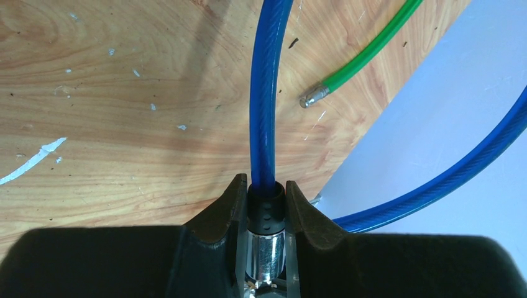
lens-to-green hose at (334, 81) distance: 25 centimetres
